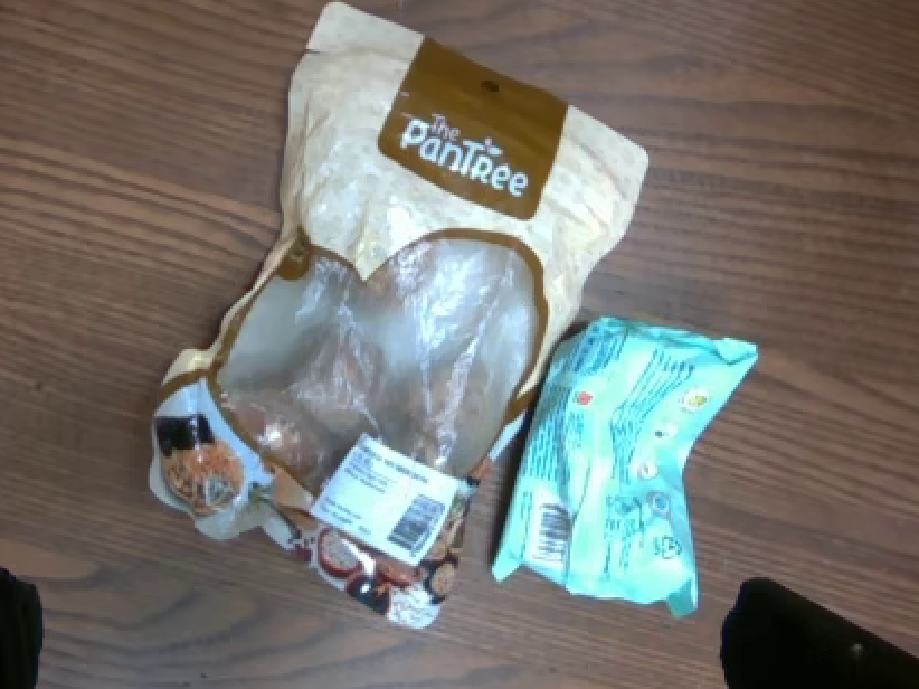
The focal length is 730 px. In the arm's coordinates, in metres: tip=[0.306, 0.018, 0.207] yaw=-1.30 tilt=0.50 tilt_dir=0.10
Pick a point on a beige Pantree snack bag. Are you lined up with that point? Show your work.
Beige Pantree snack bag: at (336, 419)
Going straight down, the gripper lands at: (327, 459)
Error right in the image ≈ 0.003 m
Error up in the image ≈ 0.016 m
Image right, in the arm's axes = (cos(yaw), sin(yaw)) = (cos(-1.30), sin(-1.30)) = (0.267, -0.964)
Image up, in the arm's axes = (-sin(yaw), cos(yaw)) = (0.964, 0.267)
Move = error right · image right + error up · image up = 0.003 · (0.267, -0.964) + 0.016 · (0.964, 0.267) = (0.016, 0.001) m
Goal = tip + move = (0.306, 0.018) + (0.016, 0.001) = (0.322, 0.019) m
Length of the move = √(0.016² + 0.001²) = 0.016 m
Lined up (within 0.02 m)? 0.016 < 0.02, so yes
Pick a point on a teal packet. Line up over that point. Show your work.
Teal packet: at (645, 381)
Going straight down, the gripper lands at: (327, 459)
Error right in the image ≈ 0.124 m
Error up in the image ≈ 0.032 m
Image right, in the arm's axes = (cos(yaw), sin(yaw)) = (cos(-1.30), sin(-1.30)) = (0.267, -0.964)
Image up, in the arm's axes = (-sin(yaw), cos(yaw)) = (0.964, 0.267)
Move = error right · image right + error up · image up = 0.124 · (0.267, -0.964) + 0.032 · (0.964, 0.267) = (0.064, -0.111) m
Goal = tip + move = (0.306, 0.018) + (0.064, -0.111) = (0.370, -0.093) m
Length of the move = √(0.064² + (-0.111)²) = 0.128 m
Lined up already (within 0.02 m)? 0.128 ≥ 0.02, so no
